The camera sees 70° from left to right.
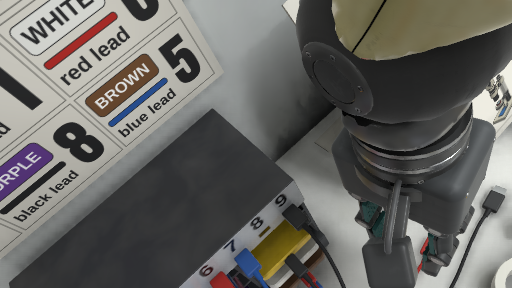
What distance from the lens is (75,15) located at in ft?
1.011

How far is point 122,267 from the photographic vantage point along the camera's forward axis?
1.143 ft

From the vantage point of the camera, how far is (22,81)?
31.1 cm

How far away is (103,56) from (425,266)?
339 mm

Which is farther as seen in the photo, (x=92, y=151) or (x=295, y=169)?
(x=295, y=169)

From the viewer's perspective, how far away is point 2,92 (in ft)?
1.005

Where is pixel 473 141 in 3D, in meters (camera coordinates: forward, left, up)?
(0.199, -0.119, 0.001)

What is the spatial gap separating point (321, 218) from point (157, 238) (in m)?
0.229

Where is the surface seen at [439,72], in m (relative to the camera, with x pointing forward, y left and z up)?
(0.121, -0.061, 0.024)

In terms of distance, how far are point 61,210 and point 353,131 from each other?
357 mm

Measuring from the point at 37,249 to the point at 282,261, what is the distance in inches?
10.91

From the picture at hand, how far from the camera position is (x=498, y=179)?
43.8 cm

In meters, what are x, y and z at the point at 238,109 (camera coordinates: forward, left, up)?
(0.480, 0.023, 0.045)

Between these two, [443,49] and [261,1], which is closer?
[443,49]

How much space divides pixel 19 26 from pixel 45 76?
0.046 metres

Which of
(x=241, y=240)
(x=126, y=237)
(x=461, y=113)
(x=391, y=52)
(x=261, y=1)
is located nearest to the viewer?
(x=391, y=52)

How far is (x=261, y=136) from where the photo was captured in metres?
0.536

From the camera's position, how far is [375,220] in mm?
312

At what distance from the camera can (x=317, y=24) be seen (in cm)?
13.4

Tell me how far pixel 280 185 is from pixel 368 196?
102 mm

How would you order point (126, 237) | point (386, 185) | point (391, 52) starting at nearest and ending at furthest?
point (391, 52) < point (386, 185) < point (126, 237)

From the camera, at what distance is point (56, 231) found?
16.29 inches

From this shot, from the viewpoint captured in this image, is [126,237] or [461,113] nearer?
[461,113]
